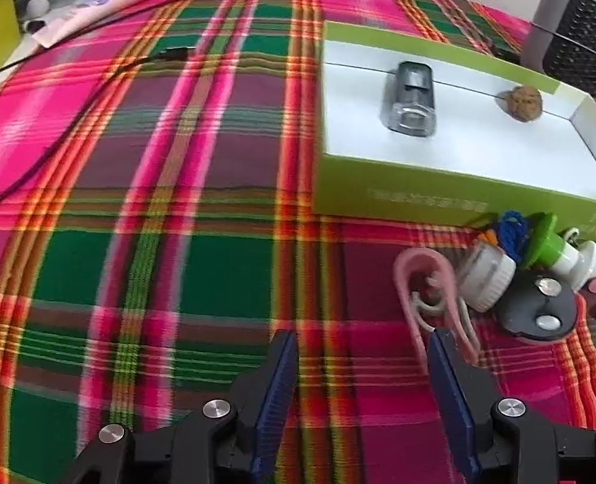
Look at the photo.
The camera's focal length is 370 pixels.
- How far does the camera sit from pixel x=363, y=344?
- 5.3 inches
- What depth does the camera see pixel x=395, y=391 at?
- 4.8 inches
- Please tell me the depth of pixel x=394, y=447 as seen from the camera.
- 4.4 inches
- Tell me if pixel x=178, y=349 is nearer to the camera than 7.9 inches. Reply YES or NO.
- YES
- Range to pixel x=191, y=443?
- 2.7 inches
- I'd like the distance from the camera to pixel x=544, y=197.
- 5.6 inches
